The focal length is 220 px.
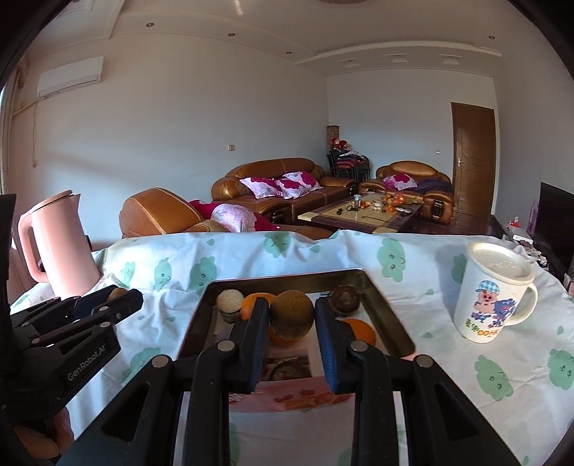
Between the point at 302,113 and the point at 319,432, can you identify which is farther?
the point at 302,113

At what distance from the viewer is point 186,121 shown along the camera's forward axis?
6.890 ft

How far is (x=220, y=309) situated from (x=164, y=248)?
0.662 feet

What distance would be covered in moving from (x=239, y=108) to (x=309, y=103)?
1.726 m

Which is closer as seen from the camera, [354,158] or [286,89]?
[286,89]

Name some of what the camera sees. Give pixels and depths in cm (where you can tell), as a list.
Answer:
- open box (287,281): 27.3 cm
- white cartoon mug (497,292)

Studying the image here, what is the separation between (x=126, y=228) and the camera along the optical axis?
58.61 inches

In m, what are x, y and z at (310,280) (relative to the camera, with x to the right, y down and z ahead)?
(0.026, 0.042, 0.275)

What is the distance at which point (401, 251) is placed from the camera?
11.45 inches

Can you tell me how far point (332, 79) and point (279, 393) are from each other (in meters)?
5.256

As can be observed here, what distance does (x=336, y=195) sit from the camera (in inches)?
119.94

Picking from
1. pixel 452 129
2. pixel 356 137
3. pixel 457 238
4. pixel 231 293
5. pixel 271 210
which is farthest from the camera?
pixel 356 137

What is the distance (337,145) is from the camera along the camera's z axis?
3.916 m

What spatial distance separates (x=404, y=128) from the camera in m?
3.306

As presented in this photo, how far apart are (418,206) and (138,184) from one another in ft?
9.626

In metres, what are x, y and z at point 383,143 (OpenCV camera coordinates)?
(1.826, -2.017, 3.660)

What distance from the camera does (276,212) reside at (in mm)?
2222

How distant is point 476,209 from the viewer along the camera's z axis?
2967 millimetres
